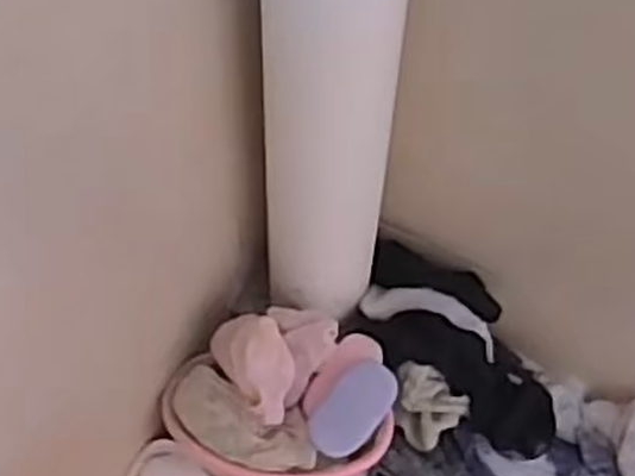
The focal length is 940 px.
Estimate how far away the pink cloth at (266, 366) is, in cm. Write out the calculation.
Endpoints: (334, 319), (262, 423)
True size ≈ 8.5 cm
Size in pixels = √((334 - 262)² + (423 - 319)²) = 126 px
Depth = focal length × true size / size in pixels = 940 × 8.5 / 126 = 63.4 cm
